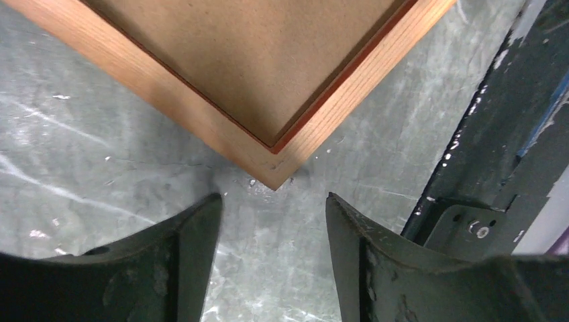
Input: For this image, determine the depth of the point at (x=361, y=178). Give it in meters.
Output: 0.175 m
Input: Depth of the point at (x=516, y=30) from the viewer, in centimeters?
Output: 16.1 cm
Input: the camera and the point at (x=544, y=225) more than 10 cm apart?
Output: yes
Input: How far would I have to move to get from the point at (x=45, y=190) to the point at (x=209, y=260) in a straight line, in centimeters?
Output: 7.9 cm
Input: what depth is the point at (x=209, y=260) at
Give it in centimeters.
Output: 12.4 cm
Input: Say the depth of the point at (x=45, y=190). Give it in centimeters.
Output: 12.6 cm
